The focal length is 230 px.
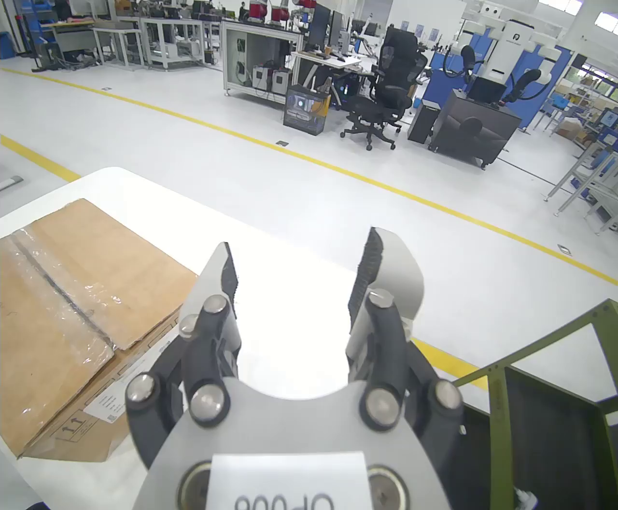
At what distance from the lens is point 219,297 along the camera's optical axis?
0.302ft

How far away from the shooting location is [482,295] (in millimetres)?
1406

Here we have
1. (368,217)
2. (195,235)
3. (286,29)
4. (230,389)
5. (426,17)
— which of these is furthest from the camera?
(426,17)

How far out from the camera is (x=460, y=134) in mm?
2711

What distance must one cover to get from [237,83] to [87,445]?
3.943 metres

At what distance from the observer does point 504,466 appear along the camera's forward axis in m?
0.464

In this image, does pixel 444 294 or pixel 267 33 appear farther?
pixel 267 33

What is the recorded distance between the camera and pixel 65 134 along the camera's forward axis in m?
1.939

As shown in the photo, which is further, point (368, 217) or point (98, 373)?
point (368, 217)

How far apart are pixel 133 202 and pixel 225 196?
3.497 feet

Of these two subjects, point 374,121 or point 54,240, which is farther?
point 374,121

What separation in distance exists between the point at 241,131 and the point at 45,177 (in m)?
1.634

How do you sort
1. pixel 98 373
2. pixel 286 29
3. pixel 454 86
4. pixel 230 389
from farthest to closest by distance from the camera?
pixel 454 86 > pixel 286 29 > pixel 98 373 > pixel 230 389

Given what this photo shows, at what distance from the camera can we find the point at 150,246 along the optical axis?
0.334 metres

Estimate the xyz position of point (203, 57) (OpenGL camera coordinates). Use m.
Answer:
(-1.821, 3.730, -4.312)

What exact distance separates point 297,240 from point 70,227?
3.913 feet

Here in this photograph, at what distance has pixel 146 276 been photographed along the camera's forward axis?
0.984 feet

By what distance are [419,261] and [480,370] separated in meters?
0.934

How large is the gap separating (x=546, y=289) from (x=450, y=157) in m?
1.989

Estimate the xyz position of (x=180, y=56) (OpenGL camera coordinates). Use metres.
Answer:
(-2.145, 3.554, -4.050)

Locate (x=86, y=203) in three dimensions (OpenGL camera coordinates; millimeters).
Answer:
(-348, 76, -370)

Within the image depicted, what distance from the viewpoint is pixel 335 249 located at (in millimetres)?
1477

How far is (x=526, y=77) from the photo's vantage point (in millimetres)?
2218
